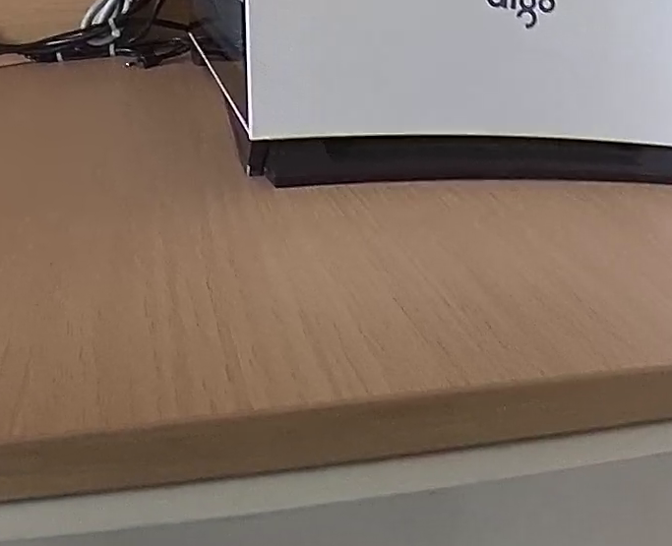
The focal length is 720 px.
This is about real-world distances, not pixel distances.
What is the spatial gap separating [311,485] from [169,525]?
0.03 m

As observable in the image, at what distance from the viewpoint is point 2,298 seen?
0.20m

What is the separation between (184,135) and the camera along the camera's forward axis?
1.119 feet

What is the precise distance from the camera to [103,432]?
0.14 meters

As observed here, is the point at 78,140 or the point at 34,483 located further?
the point at 78,140

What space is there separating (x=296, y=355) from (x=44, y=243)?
4.23 inches

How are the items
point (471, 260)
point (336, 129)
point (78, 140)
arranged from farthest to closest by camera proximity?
1. point (78, 140)
2. point (336, 129)
3. point (471, 260)

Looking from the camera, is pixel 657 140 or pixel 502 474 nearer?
pixel 502 474

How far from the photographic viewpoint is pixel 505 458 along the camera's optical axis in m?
0.17

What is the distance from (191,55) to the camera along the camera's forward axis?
0.55 m

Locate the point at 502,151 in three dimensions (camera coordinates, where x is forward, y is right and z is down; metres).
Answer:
(0.288, 0.066, -0.050)

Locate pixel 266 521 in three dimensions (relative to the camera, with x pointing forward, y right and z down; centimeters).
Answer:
(15.5, -1.5, 5.4)

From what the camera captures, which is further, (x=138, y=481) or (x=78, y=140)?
(x=78, y=140)

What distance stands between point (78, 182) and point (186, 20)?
13.88 inches

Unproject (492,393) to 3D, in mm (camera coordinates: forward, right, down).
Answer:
(162, 35, 26)

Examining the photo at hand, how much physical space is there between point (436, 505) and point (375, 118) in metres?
0.15

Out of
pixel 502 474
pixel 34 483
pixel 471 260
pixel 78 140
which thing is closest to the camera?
pixel 34 483

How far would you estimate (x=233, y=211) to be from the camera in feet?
0.82

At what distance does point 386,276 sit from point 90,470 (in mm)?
100

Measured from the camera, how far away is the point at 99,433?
0.14 m

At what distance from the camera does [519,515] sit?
0.570ft

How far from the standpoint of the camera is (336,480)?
158 mm

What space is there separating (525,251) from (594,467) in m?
0.08
